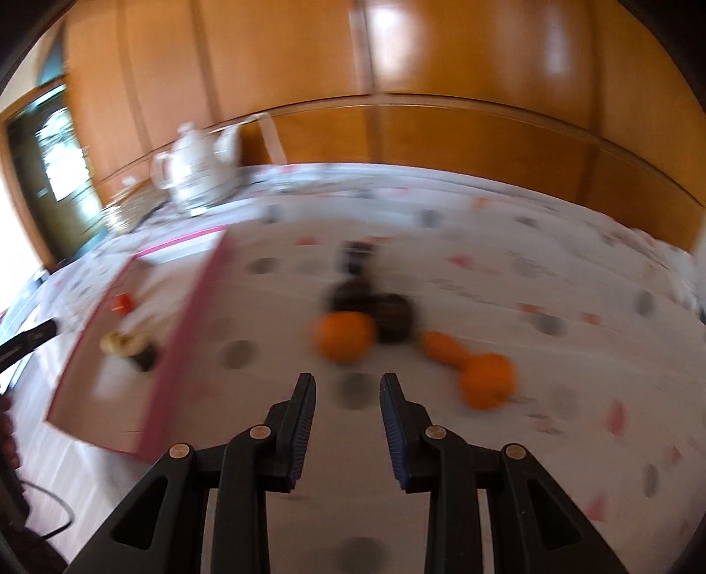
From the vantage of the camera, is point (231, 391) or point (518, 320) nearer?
point (231, 391)

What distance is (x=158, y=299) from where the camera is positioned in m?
0.28

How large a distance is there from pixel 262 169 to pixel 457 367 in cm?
54.2

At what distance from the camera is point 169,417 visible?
0.17m

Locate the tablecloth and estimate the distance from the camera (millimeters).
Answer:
[552, 283], 240 millimeters

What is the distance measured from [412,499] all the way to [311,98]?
57.2 cm

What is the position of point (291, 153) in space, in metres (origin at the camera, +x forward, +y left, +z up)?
(0.490, 0.114, 0.317)

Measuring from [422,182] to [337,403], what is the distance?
0.35m

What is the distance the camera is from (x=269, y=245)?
12.80 inches

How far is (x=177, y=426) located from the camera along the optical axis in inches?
6.52

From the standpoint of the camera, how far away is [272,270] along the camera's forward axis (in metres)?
0.29

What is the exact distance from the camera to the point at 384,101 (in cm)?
36.1

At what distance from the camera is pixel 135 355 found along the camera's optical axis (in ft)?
0.61

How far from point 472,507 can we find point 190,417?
0.654ft

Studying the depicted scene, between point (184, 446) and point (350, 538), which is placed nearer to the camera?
point (184, 446)

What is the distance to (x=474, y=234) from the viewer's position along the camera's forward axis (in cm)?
30.6

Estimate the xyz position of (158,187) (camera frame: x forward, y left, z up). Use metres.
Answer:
(0.562, 0.521, 0.331)

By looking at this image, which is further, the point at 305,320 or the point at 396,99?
the point at 396,99
